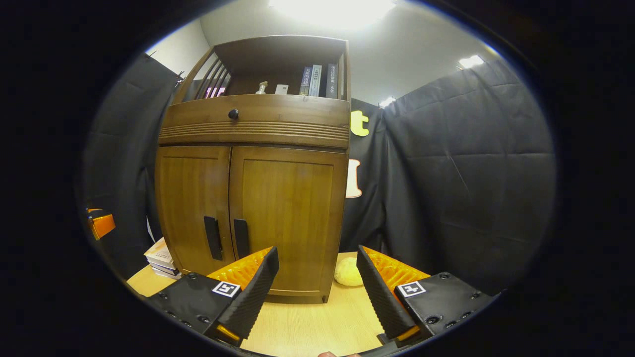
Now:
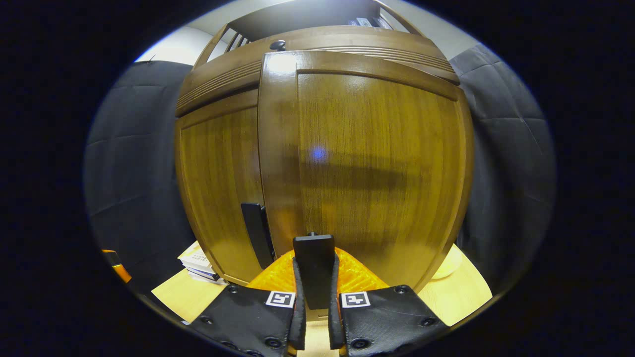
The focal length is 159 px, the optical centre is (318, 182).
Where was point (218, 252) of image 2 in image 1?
[180, 250]
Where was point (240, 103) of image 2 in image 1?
[206, 154]
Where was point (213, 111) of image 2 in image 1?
[187, 152]
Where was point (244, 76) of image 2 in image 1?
[210, 132]
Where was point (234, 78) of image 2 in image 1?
[203, 131]
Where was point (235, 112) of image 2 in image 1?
[202, 159]
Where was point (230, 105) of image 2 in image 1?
[199, 152]
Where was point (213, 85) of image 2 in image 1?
[189, 130]
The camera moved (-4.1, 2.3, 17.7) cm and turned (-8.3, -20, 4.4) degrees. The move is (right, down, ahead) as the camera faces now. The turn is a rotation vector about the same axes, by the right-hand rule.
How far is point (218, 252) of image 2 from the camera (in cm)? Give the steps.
Same point in image 1: (180, 250)
Lens distortion: too large to triangulate
Depth: about 29.4 cm
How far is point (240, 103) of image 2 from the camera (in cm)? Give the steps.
Same point in image 1: (206, 154)
Lens distortion: too large to triangulate
Depth: about 18.9 cm
